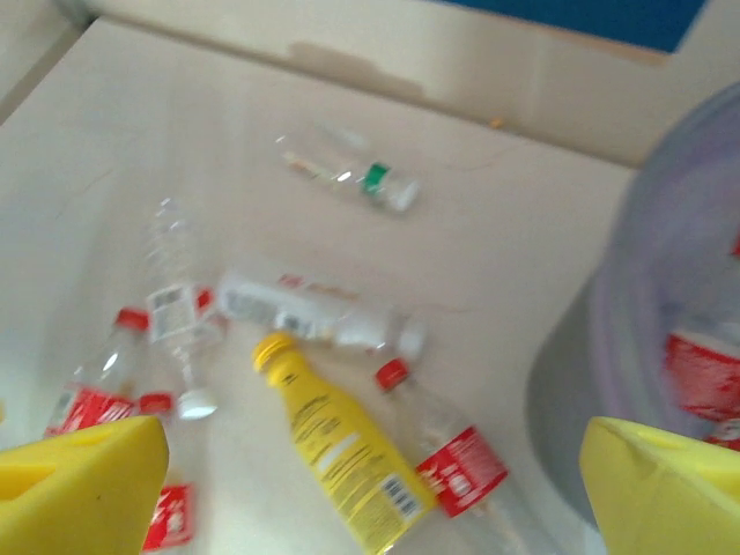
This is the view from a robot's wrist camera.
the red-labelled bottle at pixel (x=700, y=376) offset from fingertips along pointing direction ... 7.0 inches
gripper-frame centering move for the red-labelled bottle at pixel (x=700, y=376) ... 8.8 inches to the right, 5.0 inches down
